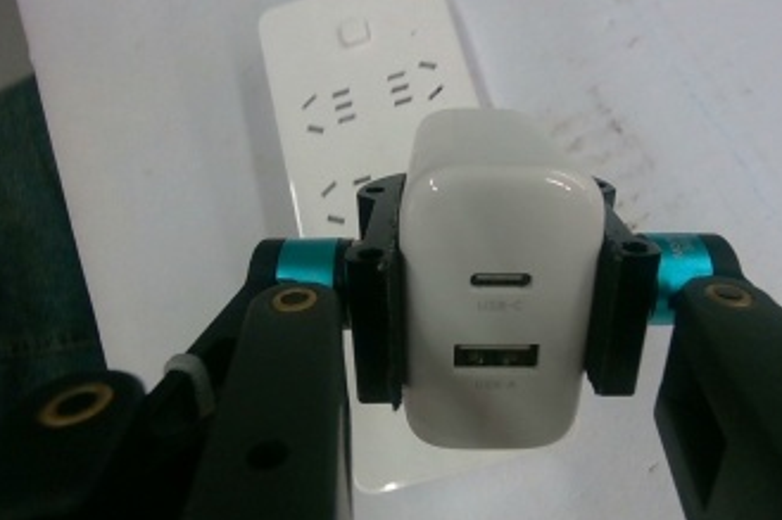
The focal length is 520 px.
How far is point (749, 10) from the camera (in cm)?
24.2
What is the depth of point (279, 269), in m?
0.092
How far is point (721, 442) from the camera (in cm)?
6.8
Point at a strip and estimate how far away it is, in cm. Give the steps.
Position in the image: (376, 79)
Edges: (279, 130), (471, 75)
Span in the image = sqrt((471 - 279)^2 + (130 - 75)^2) = 200 px
Physical span ≈ 8.6 cm
Distance from the camera = focal length * physical span / span in the image = 520 * 8.6 / 200 = 22.4 cm
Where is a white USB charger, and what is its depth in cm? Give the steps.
Position in the image: (493, 297)
Edges: (407, 280), (593, 280)
Span in the image = 593 - 407 = 186 px
Physical span ≈ 3.2 cm
Distance from the camera = focal length * physical span / span in the image = 520 * 3.2 / 186 = 8.9 cm
